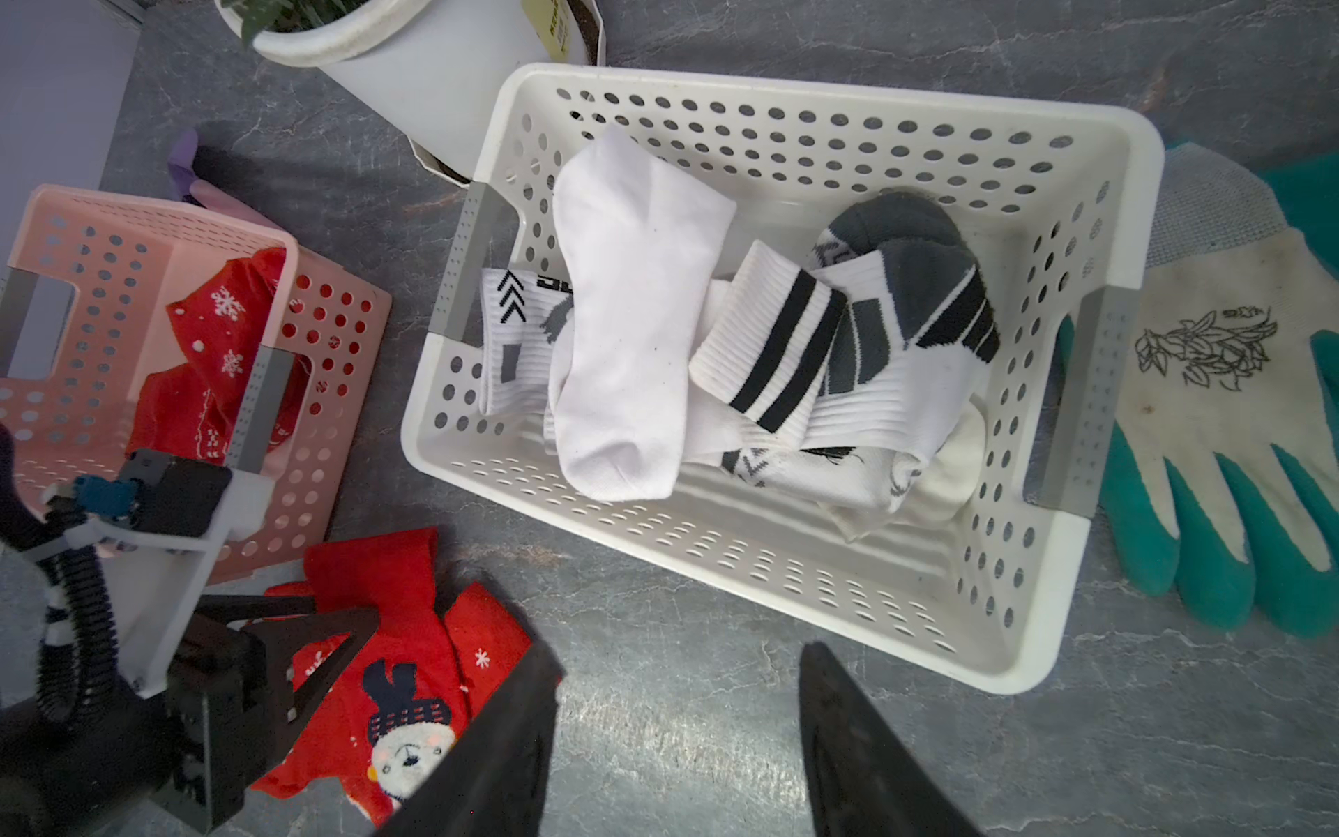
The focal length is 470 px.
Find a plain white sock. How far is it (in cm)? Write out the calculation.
Pixel: (639, 222)
Opposite edges: (582, 492), (653, 157)
Span in pixels = sqrt((653 - 582)^2 + (492 - 157)^2) = 342 px
True span: about 16.0 cm
Depth = focal length * true span / span in pixels = 470 * 16.0 / 342 = 22.0 cm
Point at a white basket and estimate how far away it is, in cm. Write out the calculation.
Pixel: (1043, 176)
Opposite edges: (453, 245), (1112, 414)
Span in pixels = sqrt((1112 - 453)^2 + (414 - 245)^2) = 680 px
True span: about 29.3 cm
Depth = focal length * true span / span in pixels = 470 * 29.3 / 680 = 20.3 cm
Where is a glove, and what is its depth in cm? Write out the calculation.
Pixel: (1220, 483)
Opposite edges: (1219, 156), (1219, 626)
Span in pixels = 626 - 156 = 470 px
True span: about 19.7 cm
Depth = focal length * true span / span in pixels = 470 * 19.7 / 470 = 19.7 cm
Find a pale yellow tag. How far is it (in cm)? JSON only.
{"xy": [551, 33], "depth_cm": 27.5}
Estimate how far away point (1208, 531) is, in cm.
20.0
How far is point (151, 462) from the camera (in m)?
0.203
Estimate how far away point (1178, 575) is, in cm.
21.1
